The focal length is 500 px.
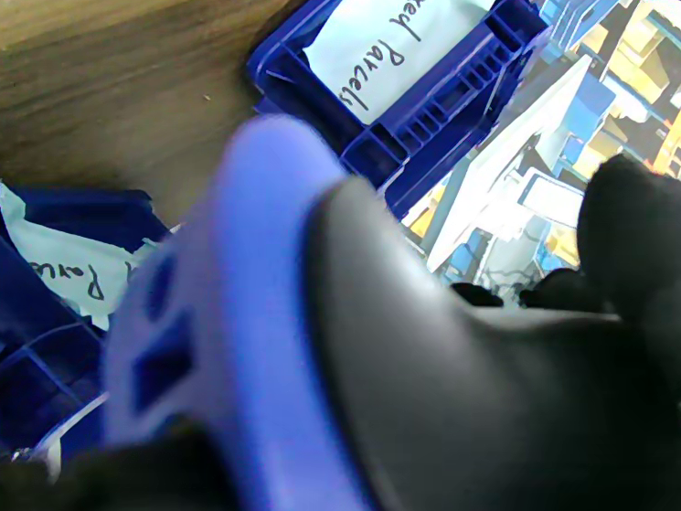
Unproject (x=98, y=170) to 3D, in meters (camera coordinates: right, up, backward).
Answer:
(-0.167, 0.060, -0.383)

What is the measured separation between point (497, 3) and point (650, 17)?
2.986 feet

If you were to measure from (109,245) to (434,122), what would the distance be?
9.34 inches

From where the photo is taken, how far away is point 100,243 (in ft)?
1.131

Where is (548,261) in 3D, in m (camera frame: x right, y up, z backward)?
(0.296, -0.009, -0.673)

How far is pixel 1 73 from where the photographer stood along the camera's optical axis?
0.873ft

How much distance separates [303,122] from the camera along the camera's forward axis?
38.5 cm

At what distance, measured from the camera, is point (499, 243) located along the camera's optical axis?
2.217 feet

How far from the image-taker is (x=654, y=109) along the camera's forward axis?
90.2cm

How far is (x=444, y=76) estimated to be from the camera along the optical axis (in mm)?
363

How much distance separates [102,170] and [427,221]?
408mm

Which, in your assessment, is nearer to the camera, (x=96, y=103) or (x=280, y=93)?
(x=96, y=103)

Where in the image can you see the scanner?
(339, 377)

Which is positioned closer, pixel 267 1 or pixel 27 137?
pixel 27 137

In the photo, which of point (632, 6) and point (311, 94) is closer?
point (311, 94)

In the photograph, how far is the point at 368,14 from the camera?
0.377 m

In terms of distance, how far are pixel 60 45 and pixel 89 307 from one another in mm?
138

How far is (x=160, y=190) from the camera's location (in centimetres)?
47.6
